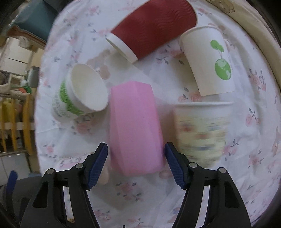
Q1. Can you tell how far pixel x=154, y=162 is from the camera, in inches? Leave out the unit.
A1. 3.7

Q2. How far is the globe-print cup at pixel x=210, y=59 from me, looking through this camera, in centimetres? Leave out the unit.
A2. 8.4

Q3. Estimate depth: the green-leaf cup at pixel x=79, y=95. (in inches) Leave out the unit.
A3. 4.2

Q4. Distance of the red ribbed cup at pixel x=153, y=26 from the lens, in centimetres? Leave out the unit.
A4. 10.1

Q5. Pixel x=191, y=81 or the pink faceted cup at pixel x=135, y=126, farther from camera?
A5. pixel x=191, y=81

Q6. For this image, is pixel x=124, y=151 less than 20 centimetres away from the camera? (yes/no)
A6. yes

